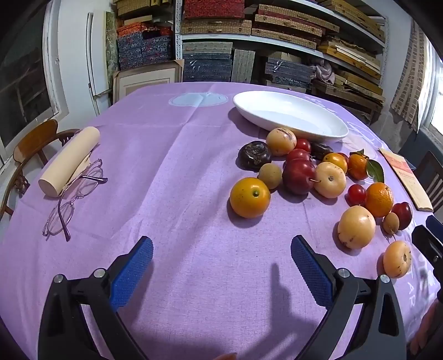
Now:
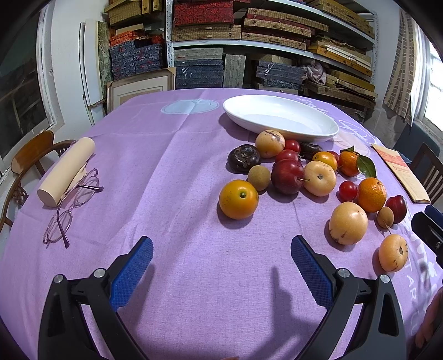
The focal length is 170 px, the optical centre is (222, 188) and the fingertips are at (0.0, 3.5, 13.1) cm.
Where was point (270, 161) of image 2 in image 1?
[280, 159]
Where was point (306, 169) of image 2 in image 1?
[317, 170]
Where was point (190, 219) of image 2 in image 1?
[199, 215]
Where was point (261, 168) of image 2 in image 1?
[273, 166]
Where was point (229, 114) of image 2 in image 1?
[240, 109]
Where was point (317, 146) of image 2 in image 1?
[328, 147]
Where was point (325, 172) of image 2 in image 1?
[336, 174]
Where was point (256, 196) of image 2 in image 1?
[269, 196]
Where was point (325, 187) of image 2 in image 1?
[336, 190]
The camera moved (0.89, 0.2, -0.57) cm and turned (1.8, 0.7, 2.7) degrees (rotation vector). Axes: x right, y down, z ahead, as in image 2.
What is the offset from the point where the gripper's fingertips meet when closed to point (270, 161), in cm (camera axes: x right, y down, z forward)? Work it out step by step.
In image 1: (280, 159)
Lens distortion: small
With the camera's turn undone = (280, 159) rotated by (-1.8, -0.7, -2.7) degrees = (276, 162)
Parallax in x = 276 - 270 = 6 px, too small to triangulate
Depth: about 23.6 cm
Right of the camera: about 6.8 cm
Down from the camera: about -4.0 cm
From the fingertips = (right, down, depth) - fingertips = (6.8, -4.0, 23.6) - (0.0, 3.5, 13.1) = (6.8, -7.5, 10.5) cm
Is that point where the fingertips would close? no
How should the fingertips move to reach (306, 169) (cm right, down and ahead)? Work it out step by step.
In image 1: (317, 170)
Lens distortion: too large to triangulate
Depth: about 18.7 cm
Right of the camera: about 10.1 cm
Down from the camera: about -2.3 cm
From the fingertips = (right, down, depth) - fingertips = (10.1, -2.3, 18.7) - (0.0, 3.5, 13.1) = (10.1, -5.8, 5.6) cm
Is that point where the fingertips would close? no
